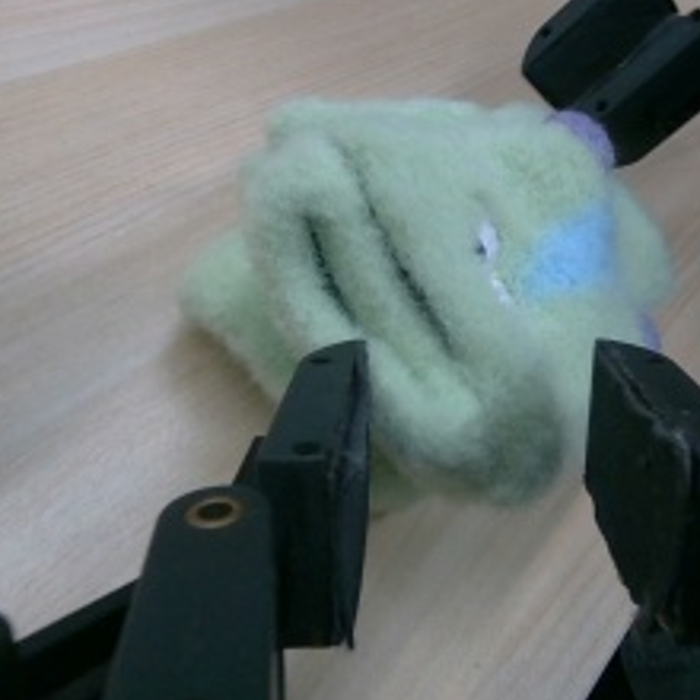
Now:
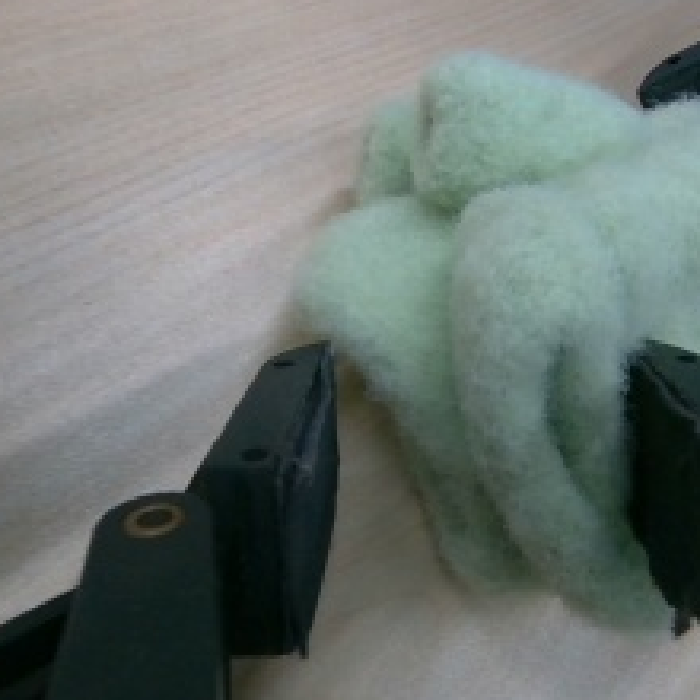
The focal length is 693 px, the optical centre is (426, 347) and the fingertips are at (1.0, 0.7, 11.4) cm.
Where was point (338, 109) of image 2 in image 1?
[233, 162]
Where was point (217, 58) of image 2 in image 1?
[130, 133]
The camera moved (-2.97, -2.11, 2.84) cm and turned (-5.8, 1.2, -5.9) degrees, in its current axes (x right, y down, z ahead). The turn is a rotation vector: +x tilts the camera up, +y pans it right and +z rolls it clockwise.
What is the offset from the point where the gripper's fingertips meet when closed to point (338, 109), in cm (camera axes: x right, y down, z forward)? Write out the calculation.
In image 1: (233, 162)
Lens distortion: small
With the camera's turn undone = (233, 162) rotated by (5.8, -1.2, 5.9) degrees = (235, 63)
Shift in x = 235 - 338 = -103 px
Pixels from centre = 235 - 426 = -191 px
Depth = (focal length * move right - pixels from centre * move ahead) / shift = (693 * (-2.97) - (-191) * 2.84) / (-103) = (-2058.21 - (-542.44)) / (-103) = -1515.77 / (-103) = 14.7 cm
Right of the camera = (x - centre x) * depth / focal length = (338 - 426) * 14.7 / 693 = -1.9 cm
Down from the camera = (y - centre y) * depth / focal length = (109 - 347) * 14.7 / 693 = -5.0 cm
Offset = (right, down, depth) - fingertips = (-1.9, -5.0, 14.7) - (1.0, 0.7, 11.4) = (-2.9, -5.7, 3.3) cm
If I closed now, would that point be between the fingertips? no
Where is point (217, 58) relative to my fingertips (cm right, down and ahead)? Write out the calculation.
In image 1: (130, 133)
Lens distortion: small
With the camera's turn undone = (130, 133) rotated by (5.8, -1.2, 5.9) degrees = (129, 19)
Shift in x = 129 - 217 = -88 px
Pixels from centre = 129 - 426 = -297 px
Depth = (focal length * move right - pixels from centre * move ahead) / shift = (693 * (-2.97) - (-297) * 2.84) / (-88) = (-2058.21 - (-843.48)) / (-88) = -1214.73 / (-88) = 13.8 cm
Right of the camera = (x - centre x) * depth / focal length = (217 - 426) * 13.8 / 693 = -4.2 cm
Down from the camera = (y - centre y) * depth / focal length = (58 - 347) * 13.8 / 693 = -5.8 cm
Offset = (right, down, depth) - fingertips = (-4.2, -5.8, 13.8) - (1.0, 0.7, 11.4) = (-5.2, -6.5, 2.4) cm
If I closed now, would that point be between the fingertips? no
